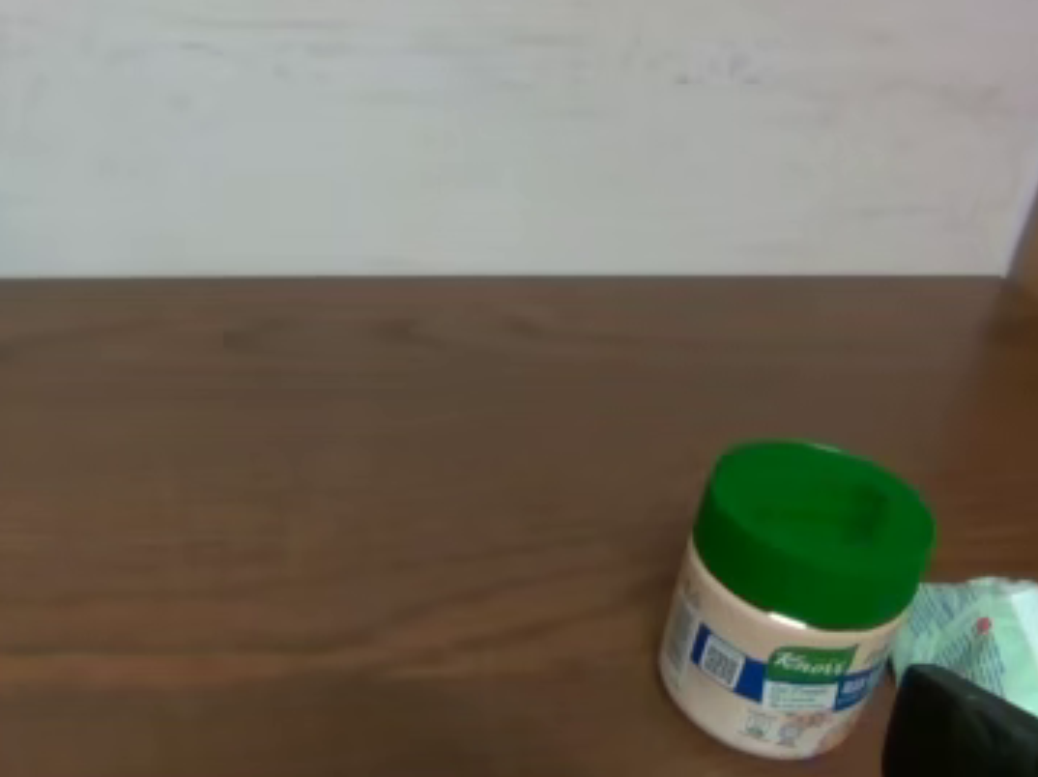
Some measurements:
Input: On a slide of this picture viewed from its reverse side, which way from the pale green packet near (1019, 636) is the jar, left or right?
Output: Right.
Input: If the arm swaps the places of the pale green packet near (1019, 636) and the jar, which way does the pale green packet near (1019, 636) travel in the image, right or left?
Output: Left.
